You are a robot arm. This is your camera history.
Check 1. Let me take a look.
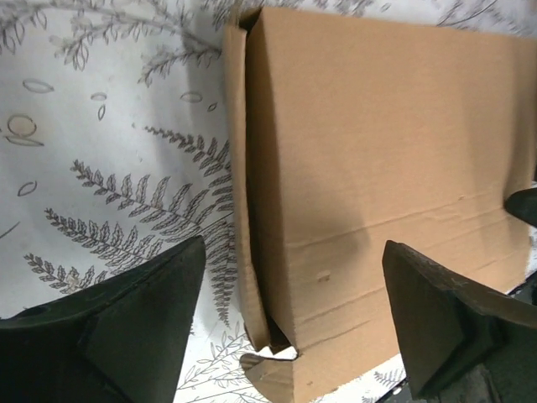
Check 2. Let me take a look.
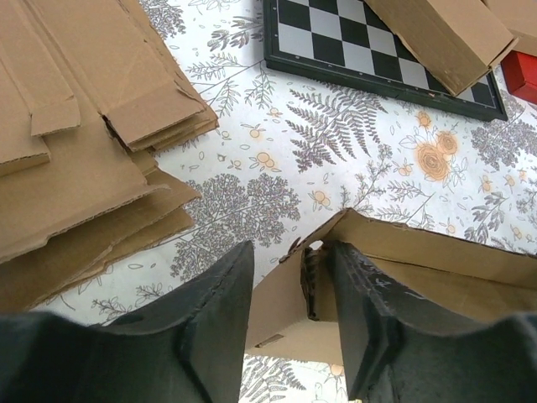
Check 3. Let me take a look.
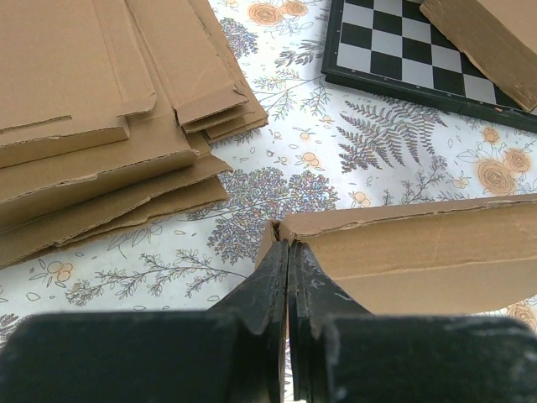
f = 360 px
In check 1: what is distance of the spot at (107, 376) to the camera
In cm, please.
7.8 cm, roughly.

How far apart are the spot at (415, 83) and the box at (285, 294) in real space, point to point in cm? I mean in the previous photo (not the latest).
Somewhere around 32.4 cm.

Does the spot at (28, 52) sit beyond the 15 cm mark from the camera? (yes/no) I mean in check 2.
Yes

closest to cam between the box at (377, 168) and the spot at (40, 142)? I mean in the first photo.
It's the spot at (40, 142).

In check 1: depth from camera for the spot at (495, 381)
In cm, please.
Somewhere near 6.1 cm.

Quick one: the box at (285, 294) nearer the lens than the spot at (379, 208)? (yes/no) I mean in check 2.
Yes

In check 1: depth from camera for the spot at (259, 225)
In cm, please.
Depth: 15.2 cm.

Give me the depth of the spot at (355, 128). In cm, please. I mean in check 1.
That's 15.0 cm.

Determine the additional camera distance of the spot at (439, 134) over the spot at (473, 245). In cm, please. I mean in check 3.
Approximately 20.4 cm.

